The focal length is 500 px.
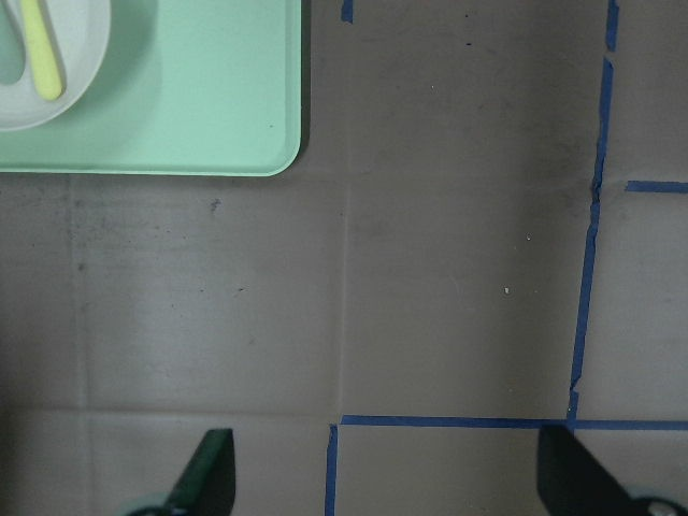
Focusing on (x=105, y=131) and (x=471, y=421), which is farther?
(x=471, y=421)

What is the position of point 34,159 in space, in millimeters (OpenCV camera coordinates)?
(-286, -86, 449)

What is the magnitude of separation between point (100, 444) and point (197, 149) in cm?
30.9

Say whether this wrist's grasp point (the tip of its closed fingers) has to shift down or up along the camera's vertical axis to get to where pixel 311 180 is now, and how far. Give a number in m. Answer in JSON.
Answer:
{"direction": "up", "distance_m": 0.129}

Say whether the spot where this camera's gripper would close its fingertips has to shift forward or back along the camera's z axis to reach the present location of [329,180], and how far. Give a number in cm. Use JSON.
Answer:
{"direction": "forward", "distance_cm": 30.0}

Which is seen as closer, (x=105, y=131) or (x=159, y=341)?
(x=105, y=131)

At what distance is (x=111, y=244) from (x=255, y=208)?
139 mm

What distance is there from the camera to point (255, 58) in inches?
17.33

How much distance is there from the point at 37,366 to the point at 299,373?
0.255 m

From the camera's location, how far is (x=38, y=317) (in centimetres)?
47.3

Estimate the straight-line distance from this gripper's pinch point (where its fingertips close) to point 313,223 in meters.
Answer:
0.322

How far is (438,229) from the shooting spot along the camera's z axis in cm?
46.9

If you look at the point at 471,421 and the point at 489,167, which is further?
the point at 471,421

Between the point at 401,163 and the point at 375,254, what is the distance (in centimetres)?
8.7

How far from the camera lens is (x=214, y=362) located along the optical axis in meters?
0.484

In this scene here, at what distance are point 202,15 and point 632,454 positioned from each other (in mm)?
597

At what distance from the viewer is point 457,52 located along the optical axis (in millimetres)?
444

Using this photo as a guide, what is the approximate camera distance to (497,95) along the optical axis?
451 millimetres

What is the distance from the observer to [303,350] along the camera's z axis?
48.5 cm

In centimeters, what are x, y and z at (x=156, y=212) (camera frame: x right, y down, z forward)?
(-18.0, -3.9, 46.0)

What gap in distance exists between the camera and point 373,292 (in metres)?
0.477

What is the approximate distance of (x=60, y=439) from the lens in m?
0.494

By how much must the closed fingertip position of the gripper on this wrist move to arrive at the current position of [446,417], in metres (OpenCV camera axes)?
(0.086, 0.104, 0.340)

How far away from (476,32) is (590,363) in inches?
13.23

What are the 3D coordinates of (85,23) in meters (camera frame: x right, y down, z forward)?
(-0.232, -0.202, 0.432)
